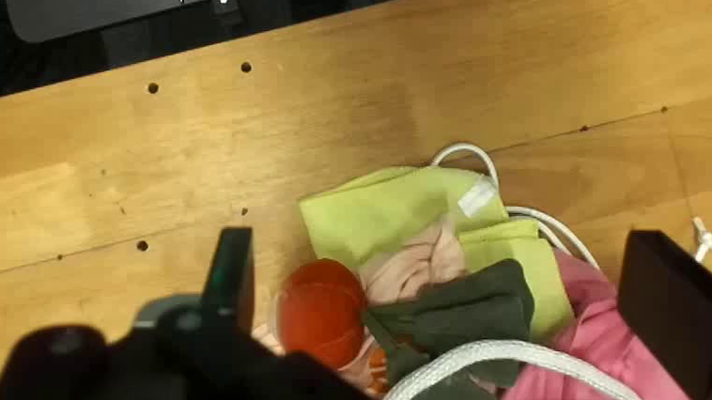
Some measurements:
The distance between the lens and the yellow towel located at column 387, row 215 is 22.6 inches.
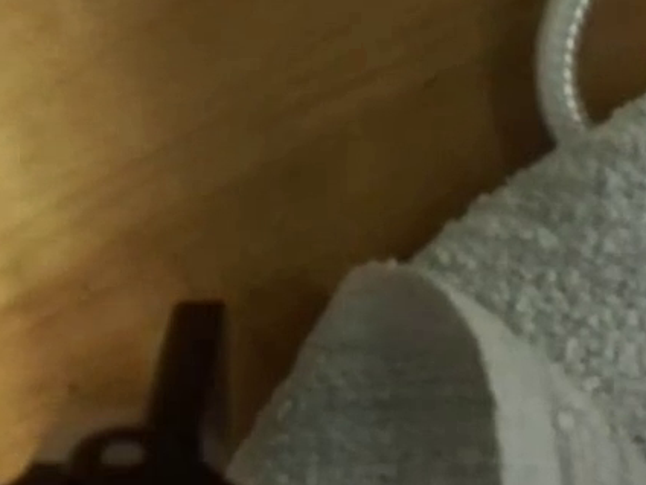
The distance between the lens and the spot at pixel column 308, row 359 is 6.3 inches.
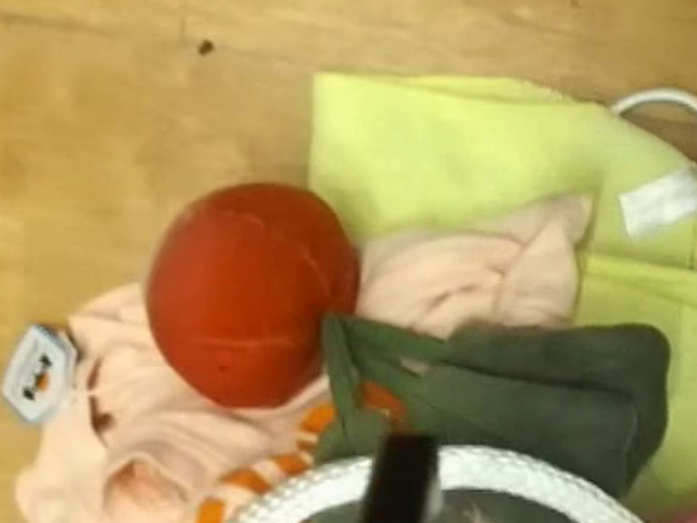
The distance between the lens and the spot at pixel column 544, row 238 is 17.1 inches.
